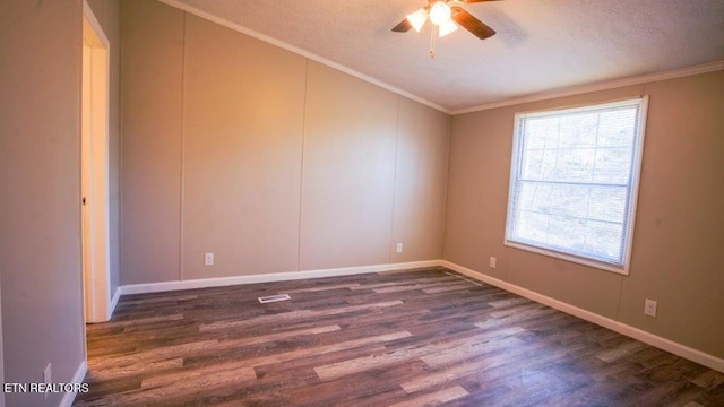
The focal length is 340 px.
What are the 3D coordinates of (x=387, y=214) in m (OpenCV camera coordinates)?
(0.35, 0.15, 4.77)

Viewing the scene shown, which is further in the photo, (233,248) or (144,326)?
(233,248)

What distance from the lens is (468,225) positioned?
4.84m

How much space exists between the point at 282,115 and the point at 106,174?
1.81 metres

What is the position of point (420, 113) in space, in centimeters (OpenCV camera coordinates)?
(83, -128, 490)

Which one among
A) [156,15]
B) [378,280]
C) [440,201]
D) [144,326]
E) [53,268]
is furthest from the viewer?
[440,201]

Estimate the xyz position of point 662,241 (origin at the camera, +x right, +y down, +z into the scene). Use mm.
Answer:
(2559, 323, 2930)

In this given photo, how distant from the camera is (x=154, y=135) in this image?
3.40m

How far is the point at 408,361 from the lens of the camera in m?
2.48

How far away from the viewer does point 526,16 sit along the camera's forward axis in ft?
8.13

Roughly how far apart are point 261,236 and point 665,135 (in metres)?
4.00

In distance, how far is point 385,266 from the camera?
15.8ft

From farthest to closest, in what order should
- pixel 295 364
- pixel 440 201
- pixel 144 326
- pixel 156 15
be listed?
pixel 440 201 → pixel 156 15 → pixel 144 326 → pixel 295 364

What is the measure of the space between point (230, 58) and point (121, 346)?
112 inches

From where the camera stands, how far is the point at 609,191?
10.8 ft

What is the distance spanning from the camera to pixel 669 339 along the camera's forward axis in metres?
2.86

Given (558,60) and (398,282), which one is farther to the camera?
(398,282)

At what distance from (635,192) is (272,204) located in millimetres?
3614

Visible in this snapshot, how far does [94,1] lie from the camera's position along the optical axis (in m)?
2.33

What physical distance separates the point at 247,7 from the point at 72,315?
284 centimetres

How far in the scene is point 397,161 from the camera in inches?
188

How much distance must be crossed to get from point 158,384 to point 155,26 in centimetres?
317
